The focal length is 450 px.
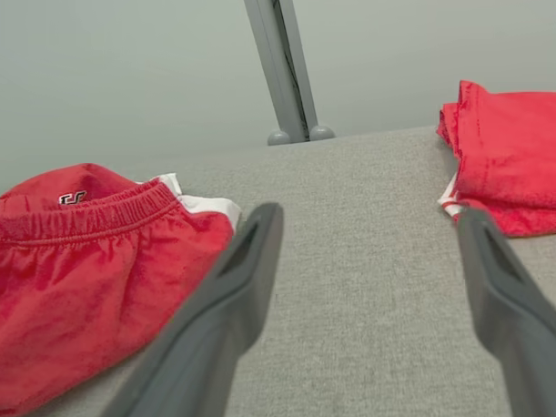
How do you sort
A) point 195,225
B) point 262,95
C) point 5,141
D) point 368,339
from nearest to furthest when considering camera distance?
point 368,339
point 195,225
point 262,95
point 5,141

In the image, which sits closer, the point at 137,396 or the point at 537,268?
the point at 137,396

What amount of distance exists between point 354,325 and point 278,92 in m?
0.522

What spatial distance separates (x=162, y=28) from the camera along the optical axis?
2.158 feet

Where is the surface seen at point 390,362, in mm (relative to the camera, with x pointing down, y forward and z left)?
(72, 203, -52)

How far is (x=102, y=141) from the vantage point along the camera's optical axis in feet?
2.594

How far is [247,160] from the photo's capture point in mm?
419

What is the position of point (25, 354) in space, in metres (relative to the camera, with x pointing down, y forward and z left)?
(0.065, 0.223, 0.110)

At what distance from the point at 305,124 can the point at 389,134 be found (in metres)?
0.324

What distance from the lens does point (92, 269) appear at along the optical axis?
0.238m

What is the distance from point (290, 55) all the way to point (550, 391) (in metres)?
0.653

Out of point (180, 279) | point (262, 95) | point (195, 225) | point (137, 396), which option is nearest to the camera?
point (137, 396)

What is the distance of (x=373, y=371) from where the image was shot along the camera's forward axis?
20.1 centimetres

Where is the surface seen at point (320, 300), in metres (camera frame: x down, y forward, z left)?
(0.049, 0.243, -0.023)

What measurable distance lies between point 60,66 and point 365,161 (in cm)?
55.7

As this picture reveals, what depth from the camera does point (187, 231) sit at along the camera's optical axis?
284 millimetres

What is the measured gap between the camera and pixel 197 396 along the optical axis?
0.221 ft

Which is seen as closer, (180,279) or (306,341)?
(306,341)

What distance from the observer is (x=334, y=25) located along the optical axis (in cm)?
60.7

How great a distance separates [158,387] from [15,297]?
20.4 cm

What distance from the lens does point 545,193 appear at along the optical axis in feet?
0.774

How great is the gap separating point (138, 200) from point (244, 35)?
44.5 centimetres

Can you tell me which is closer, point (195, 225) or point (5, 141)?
point (195, 225)
